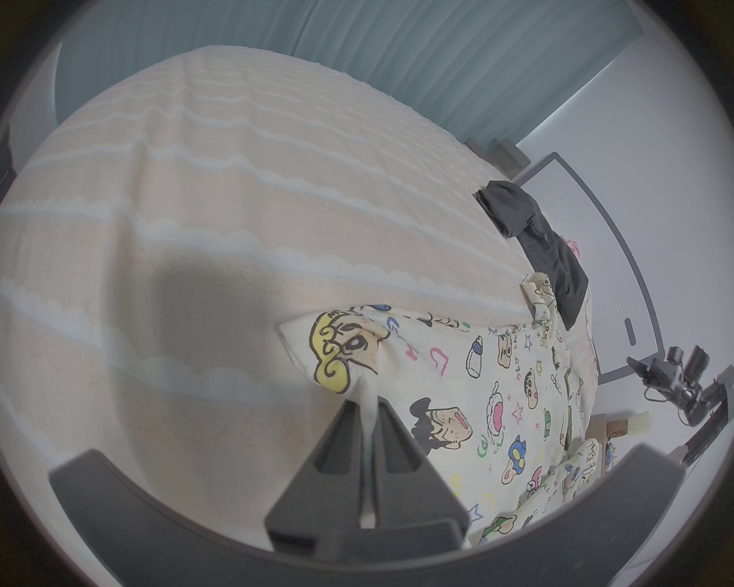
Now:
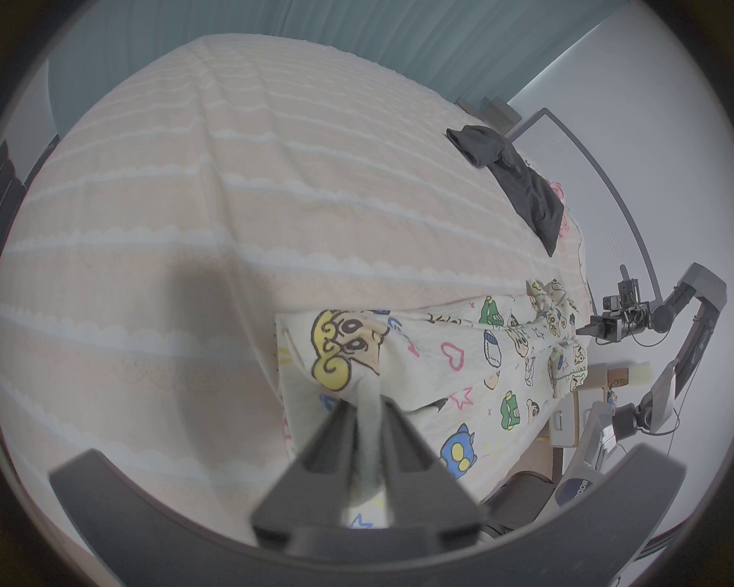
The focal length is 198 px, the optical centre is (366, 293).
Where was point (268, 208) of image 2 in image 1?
[248, 457]
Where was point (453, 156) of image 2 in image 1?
[487, 229]
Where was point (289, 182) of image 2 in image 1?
[280, 384]
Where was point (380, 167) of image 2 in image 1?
[424, 291]
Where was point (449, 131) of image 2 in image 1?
[480, 193]
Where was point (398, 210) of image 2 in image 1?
[453, 386]
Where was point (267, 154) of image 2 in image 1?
[232, 297]
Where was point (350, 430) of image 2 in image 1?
on the gripper
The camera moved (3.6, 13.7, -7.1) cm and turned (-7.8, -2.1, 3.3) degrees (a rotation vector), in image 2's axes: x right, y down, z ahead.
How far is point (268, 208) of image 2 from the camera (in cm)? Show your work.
In image 1: (248, 457)
Lens distortion: too large to triangulate
Depth by eye: about 14.6 cm
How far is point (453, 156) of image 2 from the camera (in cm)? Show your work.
In image 1: (487, 229)
Lens distortion: too large to triangulate
Depth by eye: about 38.0 cm
